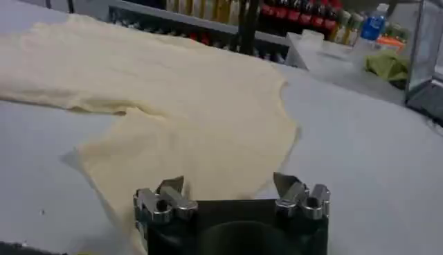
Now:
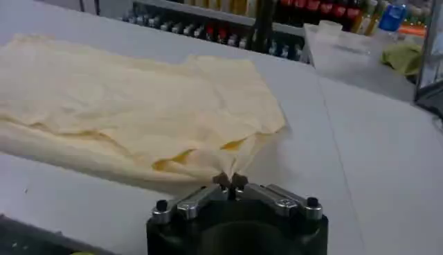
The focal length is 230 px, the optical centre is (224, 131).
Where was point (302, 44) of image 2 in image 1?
[284, 52]
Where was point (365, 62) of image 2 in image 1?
[350, 67]
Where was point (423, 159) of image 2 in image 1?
[430, 156]
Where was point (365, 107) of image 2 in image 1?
[365, 109]
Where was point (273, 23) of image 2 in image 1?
[256, 32]
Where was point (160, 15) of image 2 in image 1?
[140, 21]
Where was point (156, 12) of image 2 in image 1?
[135, 18]
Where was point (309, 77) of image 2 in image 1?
[308, 81]
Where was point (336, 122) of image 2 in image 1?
[345, 123]
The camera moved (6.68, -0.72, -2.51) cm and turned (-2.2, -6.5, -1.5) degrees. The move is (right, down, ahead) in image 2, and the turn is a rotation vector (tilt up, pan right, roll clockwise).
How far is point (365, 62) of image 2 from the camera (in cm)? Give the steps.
In image 1: (350, 67)
Lens distortion: small
With the camera's turn undone = (350, 67) rotated by (2.2, 6.5, 1.5) degrees = (390, 56)
Shift in x = 390 - 365 = 25 px
Pixels from centre = 390 - 224 = 166 px
Depth = (focal length · move right - pixels from centre · move ahead) / shift = (230 · 6.68 - 166 · (-2.51)) / 25 = (1536.4 - (-416.66)) / 25 = 1953.06 / 25 = 78.1 cm
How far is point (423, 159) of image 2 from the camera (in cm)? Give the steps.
In image 1: (430, 156)
Lens distortion: small
With the camera's turn undone = (430, 156) rotated by (2.2, 6.5, 1.5) degrees = (481, 156)
Shift in x = 481 - 423 = 58 px
Pixels from centre = 481 - 224 = 257 px
Depth = (focal length · move right - pixels from centre · move ahead) / shift = (230 · 6.68 - 257 · (-2.51)) / 58 = (1536.4 - (-645.07)) / 58 = 2181.47 / 58 = 37.6 cm
